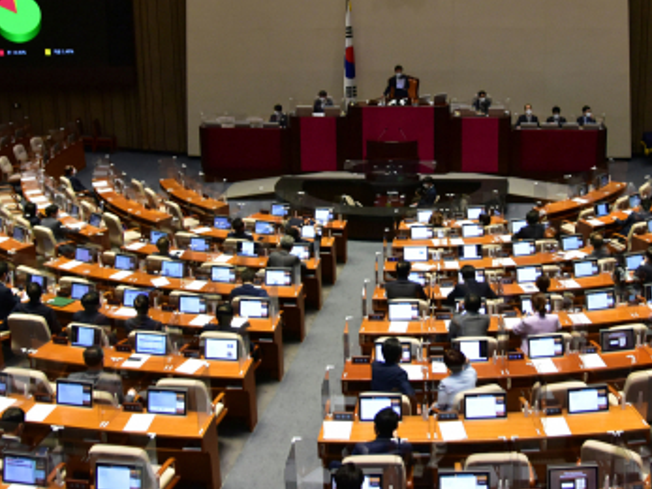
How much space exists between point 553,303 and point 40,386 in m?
5.02

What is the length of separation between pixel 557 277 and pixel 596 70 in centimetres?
1040

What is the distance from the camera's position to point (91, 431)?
24.3 feet

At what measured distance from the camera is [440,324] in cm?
934

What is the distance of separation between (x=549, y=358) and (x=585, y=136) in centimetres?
1070

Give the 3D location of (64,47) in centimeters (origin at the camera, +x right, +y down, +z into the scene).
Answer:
(-615, -466, 2187)

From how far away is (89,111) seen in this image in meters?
22.9

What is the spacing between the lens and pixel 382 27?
20.1 metres

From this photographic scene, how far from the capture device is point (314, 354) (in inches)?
423

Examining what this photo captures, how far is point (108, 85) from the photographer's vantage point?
22213mm

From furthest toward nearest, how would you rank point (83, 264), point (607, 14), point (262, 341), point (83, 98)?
1. point (83, 98)
2. point (607, 14)
3. point (83, 264)
4. point (262, 341)

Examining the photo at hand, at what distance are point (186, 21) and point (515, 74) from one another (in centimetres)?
761

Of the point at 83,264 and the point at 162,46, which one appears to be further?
the point at 162,46

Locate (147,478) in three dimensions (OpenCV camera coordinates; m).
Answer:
(-1.23, 1.62, 6.55)

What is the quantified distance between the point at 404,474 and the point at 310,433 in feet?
9.14

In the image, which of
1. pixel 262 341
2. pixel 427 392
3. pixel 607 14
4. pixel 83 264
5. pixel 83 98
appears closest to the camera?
pixel 427 392

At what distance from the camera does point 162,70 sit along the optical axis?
22109mm

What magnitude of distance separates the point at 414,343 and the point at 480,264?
347 centimetres

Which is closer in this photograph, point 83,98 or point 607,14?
point 607,14

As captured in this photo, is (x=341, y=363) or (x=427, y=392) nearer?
(x=427, y=392)

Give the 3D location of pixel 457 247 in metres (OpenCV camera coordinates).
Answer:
(1.82, 0.04, 12.47)

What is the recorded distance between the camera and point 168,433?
290 inches

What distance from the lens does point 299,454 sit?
7024mm
